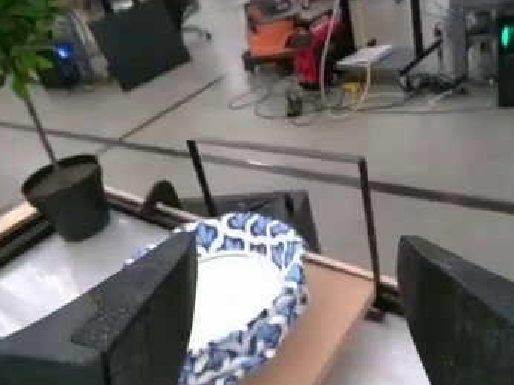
Prompt: Is the top patterned bowl seen at 235,335 left or right of the gripper, and by how much in mm? No need to be exact. Write numbers in words.
Response: left twenty-eight millimetres

Prompt: What is the forward (approach-axis) distance from the jaw tips to the top patterned bowl seen at 235,335 in mm? No need to be exact. Write numbers in words.
Response: one hundred eighty-eight millimetres

Prompt: Operator here: in the gripper camera, should I jog up or down to aim at the top patterned bowl seen at 235,335?
Response: down

